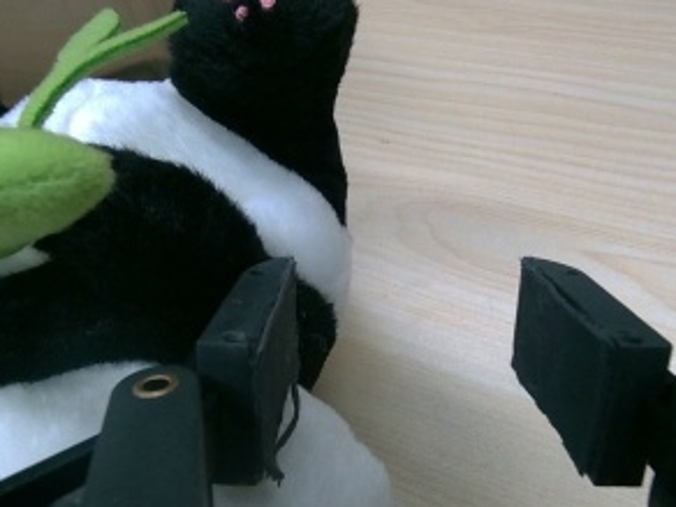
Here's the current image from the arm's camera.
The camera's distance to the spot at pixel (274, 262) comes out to 95 millimeters.
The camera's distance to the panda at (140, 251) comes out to 93 millimeters.
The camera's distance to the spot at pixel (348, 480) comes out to 95 millimeters.
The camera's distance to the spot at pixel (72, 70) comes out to 89 millimeters.
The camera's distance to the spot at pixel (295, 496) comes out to 72 millimeters.
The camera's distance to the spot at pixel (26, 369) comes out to 94 millimeters.
